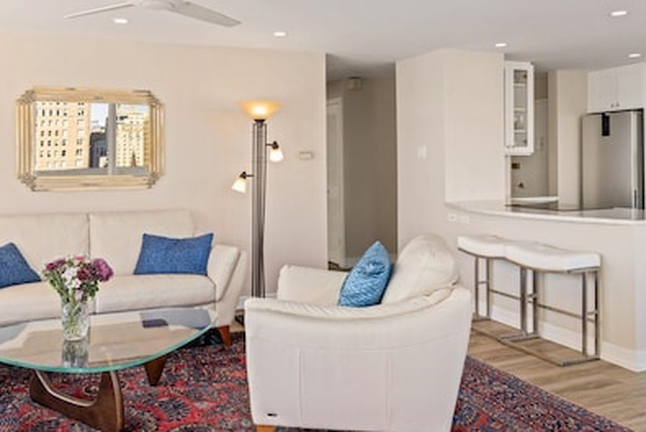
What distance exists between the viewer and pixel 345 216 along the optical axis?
7.39 m

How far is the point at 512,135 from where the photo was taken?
5966 mm

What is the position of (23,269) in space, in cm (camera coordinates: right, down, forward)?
(-215, 38, 409)

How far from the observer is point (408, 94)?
5999 mm

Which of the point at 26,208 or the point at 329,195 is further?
the point at 329,195

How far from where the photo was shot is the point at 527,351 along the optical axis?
4.28 m

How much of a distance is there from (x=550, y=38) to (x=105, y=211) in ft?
13.4

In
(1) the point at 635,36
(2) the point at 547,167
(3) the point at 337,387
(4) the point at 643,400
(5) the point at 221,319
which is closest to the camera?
(3) the point at 337,387

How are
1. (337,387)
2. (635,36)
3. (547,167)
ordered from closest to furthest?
(337,387), (635,36), (547,167)

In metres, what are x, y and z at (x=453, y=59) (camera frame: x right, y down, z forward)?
(1.23, -1.48, 5.49)

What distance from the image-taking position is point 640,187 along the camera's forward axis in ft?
21.2

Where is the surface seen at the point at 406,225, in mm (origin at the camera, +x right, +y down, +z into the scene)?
(866, 82, 6223)

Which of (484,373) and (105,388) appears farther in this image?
(484,373)

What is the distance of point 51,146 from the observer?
4.66 metres

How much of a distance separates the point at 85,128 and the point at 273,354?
3173 mm

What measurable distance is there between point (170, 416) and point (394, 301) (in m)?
1.34

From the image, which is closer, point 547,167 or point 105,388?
point 105,388

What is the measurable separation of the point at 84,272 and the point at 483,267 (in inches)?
141

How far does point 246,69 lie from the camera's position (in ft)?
17.5

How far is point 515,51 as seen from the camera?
558 cm

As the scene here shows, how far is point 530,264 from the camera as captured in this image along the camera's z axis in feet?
13.9

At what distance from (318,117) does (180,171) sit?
1.45 metres

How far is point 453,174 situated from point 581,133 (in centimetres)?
238
